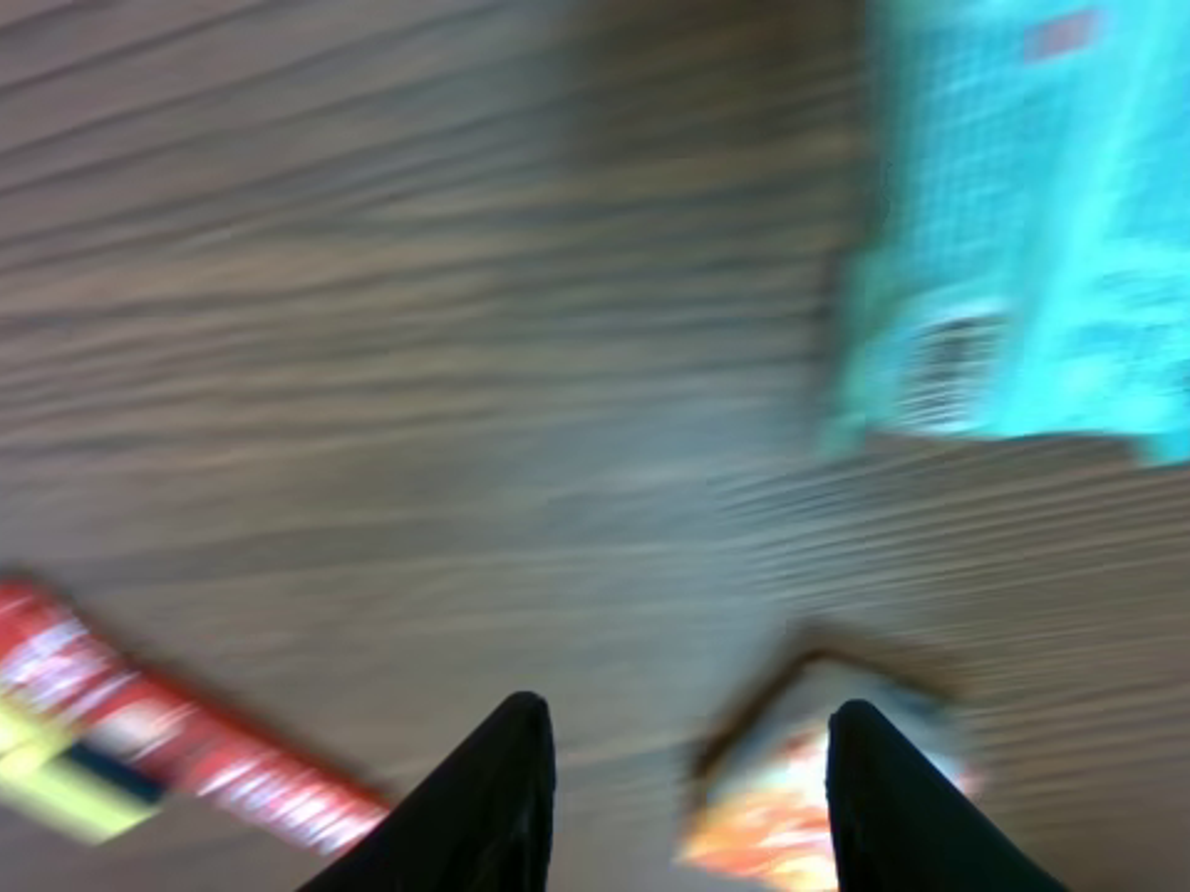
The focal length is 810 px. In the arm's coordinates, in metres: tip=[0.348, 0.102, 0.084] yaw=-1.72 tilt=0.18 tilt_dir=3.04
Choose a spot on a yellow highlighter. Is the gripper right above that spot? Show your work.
Yellow highlighter: pixel (21, 756)
Where the gripper would land: (698, 360)
Gap right in the image: about -0.191 m
Gap up in the image: about -0.120 m
Image right, in the arm's axes = (cos(yaw), sin(yaw)) = (cos(-1.72), sin(-1.72)) = (-0.149, -0.989)
Image up, in the arm's axes = (-sin(yaw), cos(yaw)) = (0.989, -0.149)
Move = gap right * image right + gap up * image up = -0.191 * (-0.149, -0.989) + (-0.120) * (0.989, -0.149) = (-0.090, 0.207) m
Target = tip + move = (0.348, 0.102) + (-0.090, 0.207) = (0.258, 0.309) m
Length of the move = sqrt((-0.090)^2 + 0.207^2) = 0.226 m
Lined up (within 0.02 m)? 0.226 >= 0.02, so no
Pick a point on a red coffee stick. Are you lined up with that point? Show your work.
Red coffee stick: pixel (65, 672)
Where the gripper would land: (698, 360)
Gap right in the image: about -0.169 m
Gap up in the image: about -0.090 m
Image right, in the arm's axes = (cos(yaw), sin(yaw)) = (cos(-1.72), sin(-1.72)) = (-0.149, -0.989)
Image up, in the arm's axes = (-sin(yaw), cos(yaw)) = (0.989, -0.149)
Move = gap right * image right + gap up * image up = -0.169 * (-0.149, -0.989) + (-0.090) * (0.989, -0.149) = (-0.064, 0.181) m
Target = tip + move = (0.348, 0.102) + (-0.064, 0.181) = (0.284, 0.283) m
Length of the move = sqrt((-0.064)^2 + 0.181^2) = 0.192 m
Lined up (within 0.02 m)? 0.192 >= 0.02, so no
